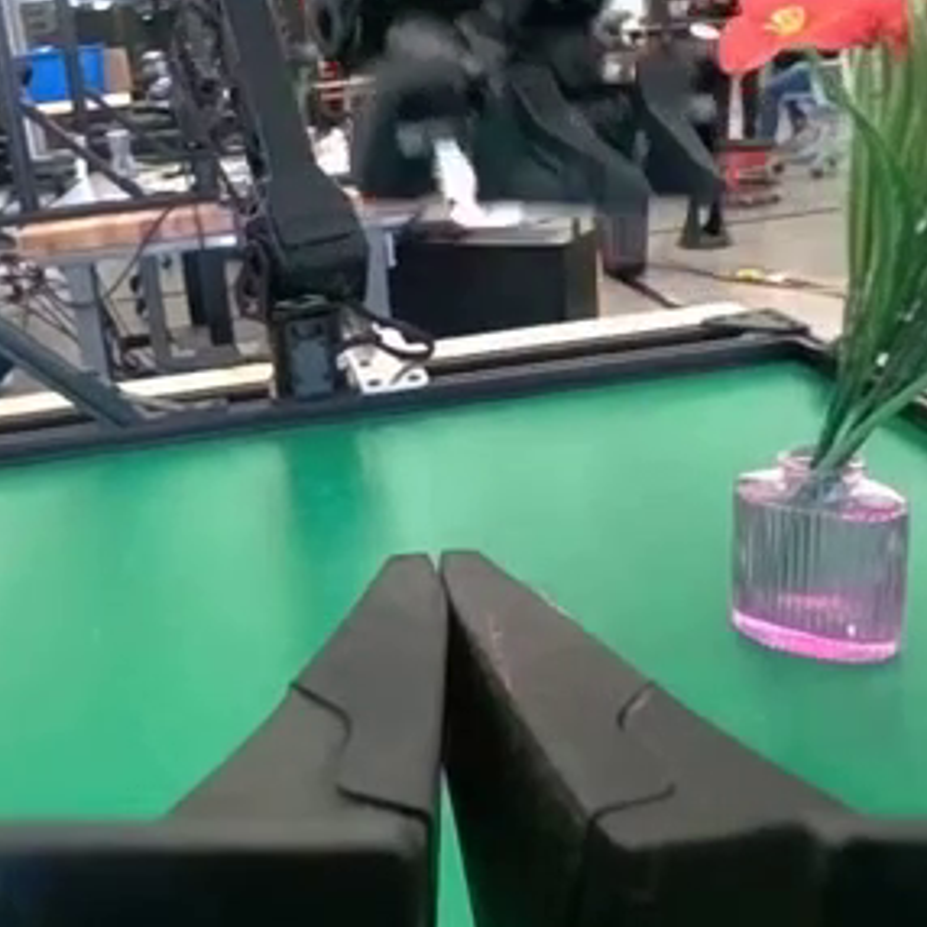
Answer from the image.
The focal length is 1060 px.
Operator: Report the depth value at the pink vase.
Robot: 41.6 centimeters
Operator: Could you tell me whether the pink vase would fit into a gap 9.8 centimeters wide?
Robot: yes
